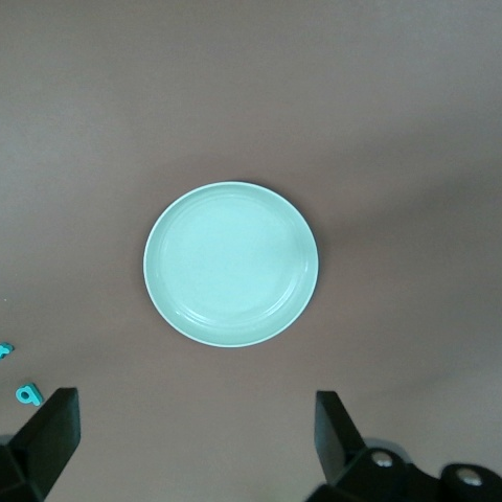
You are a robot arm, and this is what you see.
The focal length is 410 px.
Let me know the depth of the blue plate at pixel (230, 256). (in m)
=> It's roughly 0.478 meters from the lens.
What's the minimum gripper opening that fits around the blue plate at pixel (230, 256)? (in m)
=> Best guess: 0.198 meters.
